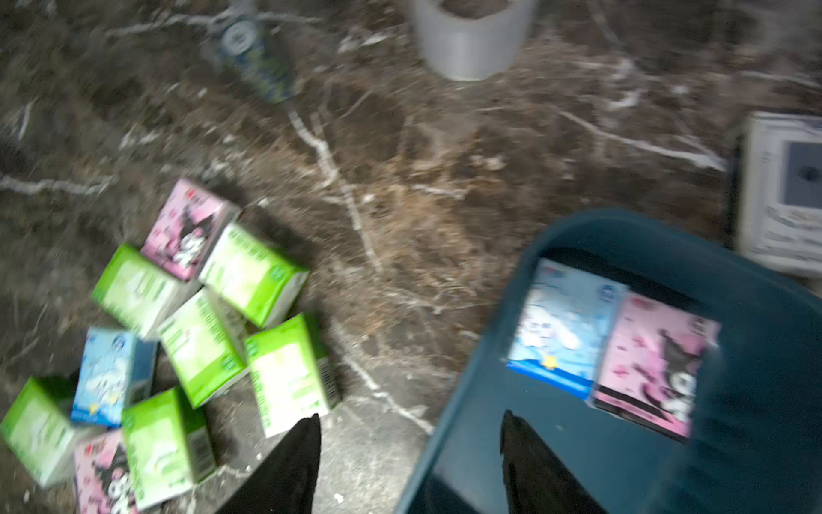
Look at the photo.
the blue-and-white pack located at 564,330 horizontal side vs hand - Right
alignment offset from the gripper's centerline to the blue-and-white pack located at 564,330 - Right: 0.101 m, down: 0.031 m
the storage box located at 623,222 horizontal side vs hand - Right
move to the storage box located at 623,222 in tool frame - Right: 0.116 m, up: 0.037 m, forward: 0.088 m
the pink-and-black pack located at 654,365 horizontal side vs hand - Right
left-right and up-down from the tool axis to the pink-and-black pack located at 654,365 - Right: 0.151 m, down: 0.042 m
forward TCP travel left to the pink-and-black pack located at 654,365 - 0.071 m
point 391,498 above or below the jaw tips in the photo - Below
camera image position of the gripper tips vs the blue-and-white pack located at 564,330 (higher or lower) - Lower
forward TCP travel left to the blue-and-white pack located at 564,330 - 0.087 m
